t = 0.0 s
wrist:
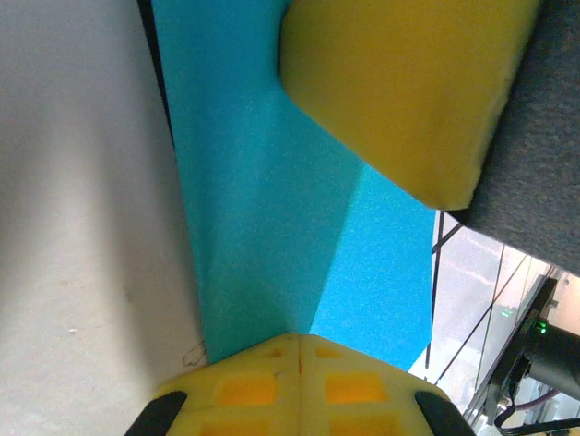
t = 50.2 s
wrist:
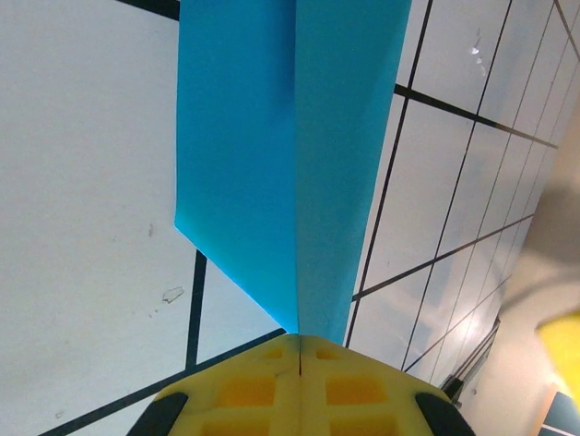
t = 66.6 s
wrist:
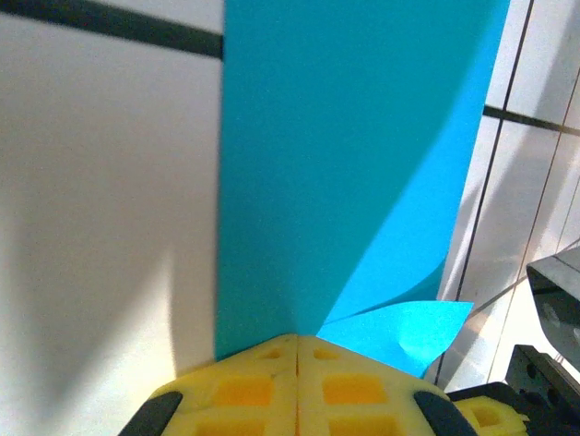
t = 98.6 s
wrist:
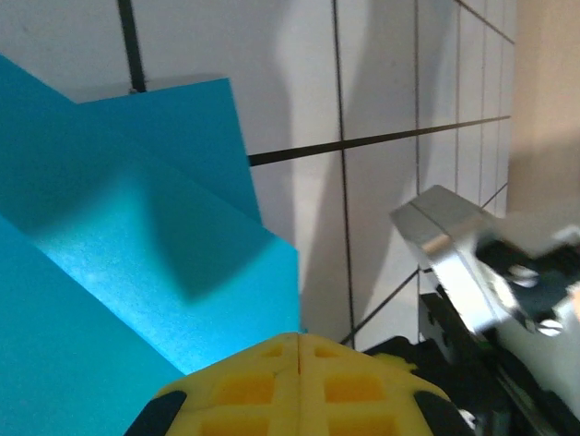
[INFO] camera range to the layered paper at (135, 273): 9.2 centimeters
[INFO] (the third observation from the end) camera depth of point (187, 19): 7.9 centimeters
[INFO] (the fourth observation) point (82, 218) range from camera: 8.2 centimeters
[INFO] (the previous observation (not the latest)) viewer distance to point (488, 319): 21.8 centimeters
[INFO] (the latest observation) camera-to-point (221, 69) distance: 11.4 centimeters
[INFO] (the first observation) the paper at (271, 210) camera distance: 7.3 centimeters
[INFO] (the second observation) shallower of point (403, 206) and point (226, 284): point (226, 284)
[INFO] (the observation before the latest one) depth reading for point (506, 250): 20.4 centimeters
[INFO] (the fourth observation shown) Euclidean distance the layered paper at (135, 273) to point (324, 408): 5.8 centimeters
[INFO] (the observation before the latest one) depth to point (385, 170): 10.1 centimeters
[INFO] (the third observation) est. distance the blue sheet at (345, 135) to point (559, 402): 15.8 centimeters
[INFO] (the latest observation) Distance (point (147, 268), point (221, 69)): 6.5 centimeters
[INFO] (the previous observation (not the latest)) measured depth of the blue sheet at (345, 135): 8.6 centimeters
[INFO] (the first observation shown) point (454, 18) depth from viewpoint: 3.9 centimeters
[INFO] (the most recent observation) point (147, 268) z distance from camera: 9.5 centimeters
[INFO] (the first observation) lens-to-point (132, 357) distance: 6.1 centimeters
